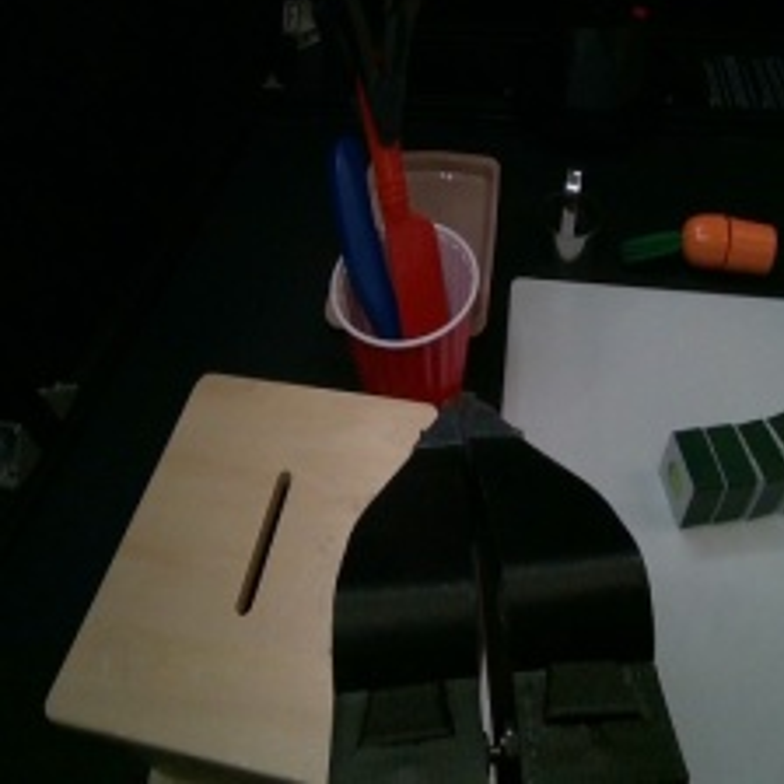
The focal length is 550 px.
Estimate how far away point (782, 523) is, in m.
0.36
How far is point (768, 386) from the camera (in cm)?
42.4
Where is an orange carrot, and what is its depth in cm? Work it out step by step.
Location: (719, 239)
Edges: (685, 237), (775, 250)
Size in the image = √((775 - 685)² + (250 - 237)²) = 91 px
Actual size ≈ 7.5 cm
Depth = focal length × actual size / size in the image = 550 × 7.5 / 91 = 45.3 cm
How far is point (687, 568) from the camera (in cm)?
34.6
